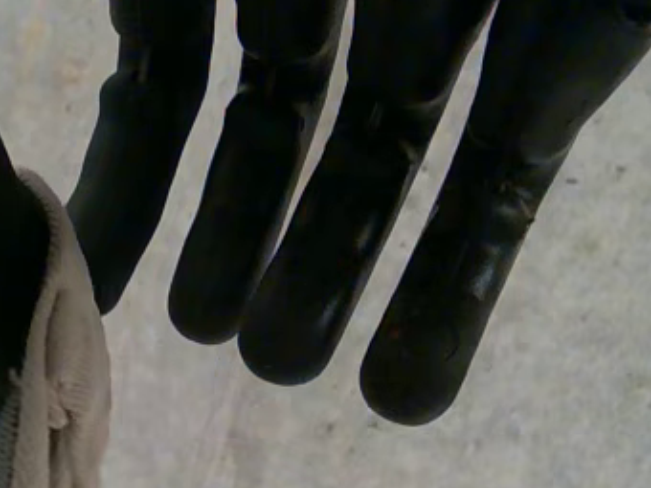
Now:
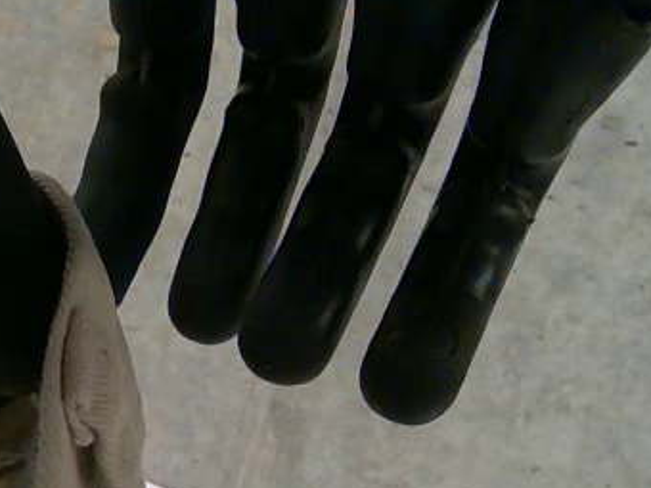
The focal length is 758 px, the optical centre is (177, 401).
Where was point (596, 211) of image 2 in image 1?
[540, 246]
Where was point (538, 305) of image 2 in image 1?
[487, 334]
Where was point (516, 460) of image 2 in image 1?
[467, 486]
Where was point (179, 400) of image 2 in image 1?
[140, 427]
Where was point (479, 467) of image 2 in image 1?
out of view
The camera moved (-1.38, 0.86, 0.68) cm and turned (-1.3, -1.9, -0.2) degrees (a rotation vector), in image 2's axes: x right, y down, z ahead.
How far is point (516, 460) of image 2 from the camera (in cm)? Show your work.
Same point in image 1: (467, 486)
Lens distortion: small
Without the rotation = (467, 486) rotated by (1.3, 1.9, 0.2) degrees = (495, 471)
Parallax in x = 495 - 516 = -21 px
Pixels from centre = 495 - 177 = 318 px
Depth = (focal length * move right - pixels from centre * move ahead) / parallax = (758 * (-1.38) - 318 * 0.68) / (-21) = (-1046.04 - 216.24) / (-21) = -1262.28 / (-21) = 60.1 cm
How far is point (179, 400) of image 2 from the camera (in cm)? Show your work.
Same point in image 1: (140, 427)
Lens distortion: small
Without the rotation = (140, 427) rotated by (1.3, 1.9, 0.2) degrees = (165, 410)
Parallax in x = 165 - 179 = -14 px
Pixels from centre = 165 - 177 = -12 px
Depth = (focal length * move right - pixels from centre * move ahead) / parallax = (758 * (-1.38) - (-12) * 0.68) / (-14) = (-1046.04 - (-8.16)) / (-14) = -1037.88 / (-14) = 74.1 cm
